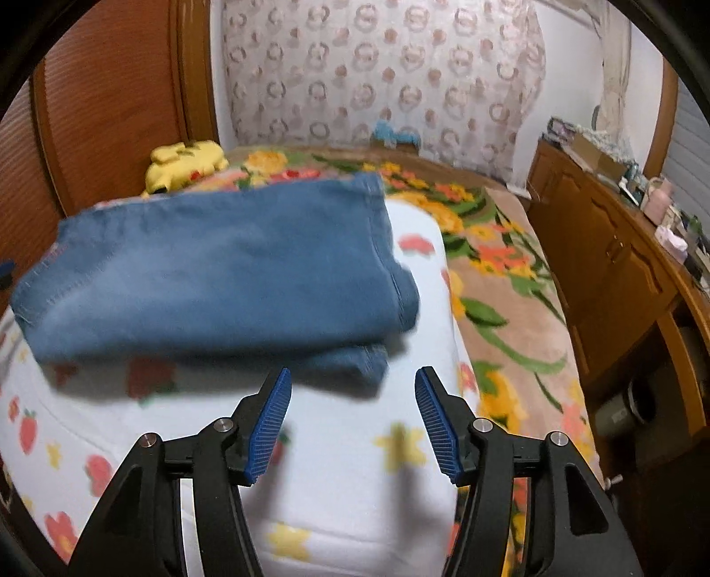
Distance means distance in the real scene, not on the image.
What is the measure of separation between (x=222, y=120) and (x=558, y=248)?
2.510 m

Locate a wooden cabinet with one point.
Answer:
(621, 248)

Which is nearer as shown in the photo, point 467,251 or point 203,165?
point 467,251

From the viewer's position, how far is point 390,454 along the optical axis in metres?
0.166

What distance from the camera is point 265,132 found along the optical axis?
1.776 metres

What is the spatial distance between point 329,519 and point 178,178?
110.6 centimetres

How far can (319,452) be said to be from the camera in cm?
16.4

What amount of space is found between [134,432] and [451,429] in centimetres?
22.8

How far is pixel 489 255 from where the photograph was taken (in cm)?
75.8

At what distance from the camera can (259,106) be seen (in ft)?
5.300

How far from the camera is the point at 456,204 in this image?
94.7 centimetres

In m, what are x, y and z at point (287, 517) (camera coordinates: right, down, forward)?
(-0.039, 0.132, 0.133)

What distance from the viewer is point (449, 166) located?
121.8cm

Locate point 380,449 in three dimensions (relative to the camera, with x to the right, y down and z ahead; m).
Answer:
(0.021, 0.097, 0.168)

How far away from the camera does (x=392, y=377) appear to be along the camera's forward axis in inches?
8.06

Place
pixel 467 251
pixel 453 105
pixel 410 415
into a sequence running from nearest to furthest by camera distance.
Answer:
pixel 410 415
pixel 467 251
pixel 453 105

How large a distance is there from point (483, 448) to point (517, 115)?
2.085 metres

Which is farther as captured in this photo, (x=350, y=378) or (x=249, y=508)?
(x=350, y=378)
